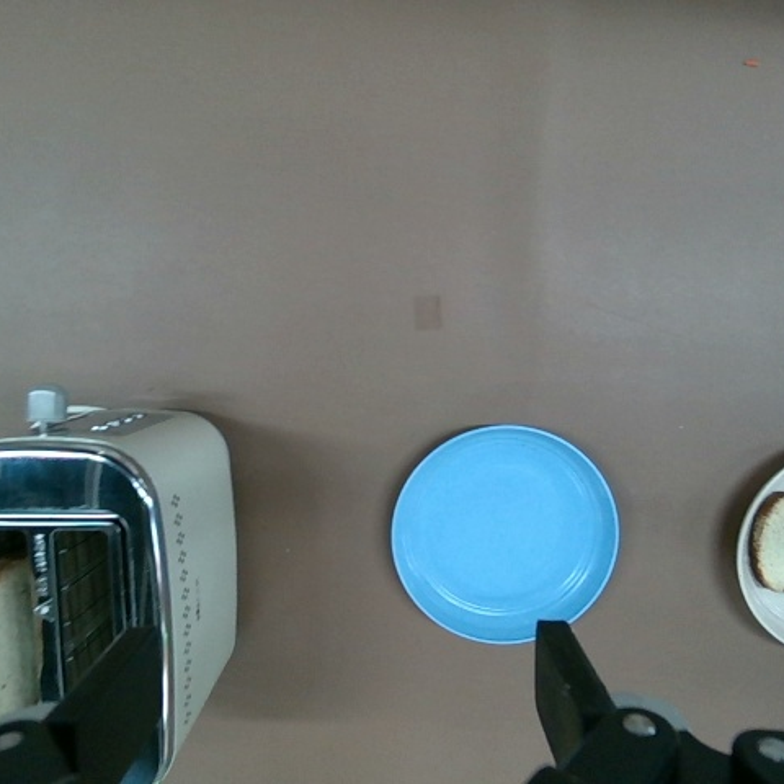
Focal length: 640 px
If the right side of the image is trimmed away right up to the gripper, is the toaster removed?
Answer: No
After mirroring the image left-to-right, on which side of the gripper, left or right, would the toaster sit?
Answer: Right
